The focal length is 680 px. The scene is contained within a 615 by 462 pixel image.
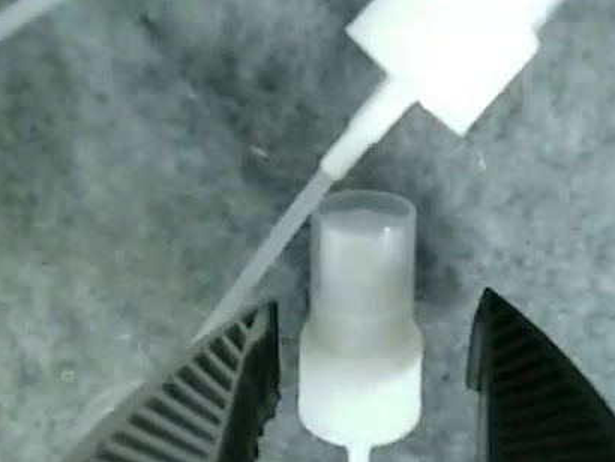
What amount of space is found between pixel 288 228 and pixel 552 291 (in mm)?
50

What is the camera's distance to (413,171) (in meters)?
0.110

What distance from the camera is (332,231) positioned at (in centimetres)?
10.5

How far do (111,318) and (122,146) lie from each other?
34mm

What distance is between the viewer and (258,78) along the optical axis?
0.341 ft

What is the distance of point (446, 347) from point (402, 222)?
0.035 m

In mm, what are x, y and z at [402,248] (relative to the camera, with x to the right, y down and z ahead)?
(15, 3, 106)

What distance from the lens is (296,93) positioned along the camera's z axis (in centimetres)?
10.5

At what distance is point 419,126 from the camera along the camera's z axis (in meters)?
0.106

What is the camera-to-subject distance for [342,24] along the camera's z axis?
100 mm

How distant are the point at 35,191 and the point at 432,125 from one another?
65 millimetres

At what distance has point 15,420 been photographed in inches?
5.35

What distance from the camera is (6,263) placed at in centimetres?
11.8

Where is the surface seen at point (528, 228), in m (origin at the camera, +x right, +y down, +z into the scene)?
(0.038, 0.000, 0.116)

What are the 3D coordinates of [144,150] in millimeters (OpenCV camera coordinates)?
(-26, -13, 109)

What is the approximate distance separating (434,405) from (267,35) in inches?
3.15

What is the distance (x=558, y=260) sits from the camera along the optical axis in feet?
0.390
